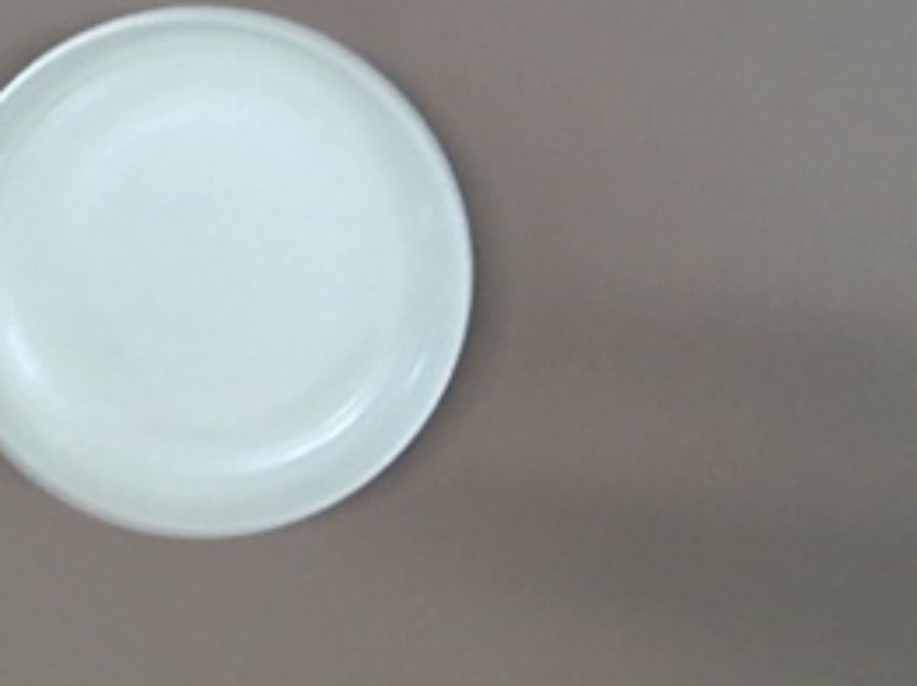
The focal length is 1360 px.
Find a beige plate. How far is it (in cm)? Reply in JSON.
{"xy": [197, 274], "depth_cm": 52.1}
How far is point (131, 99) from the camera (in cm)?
50.5
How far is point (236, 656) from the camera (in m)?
0.555
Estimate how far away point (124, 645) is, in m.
0.556
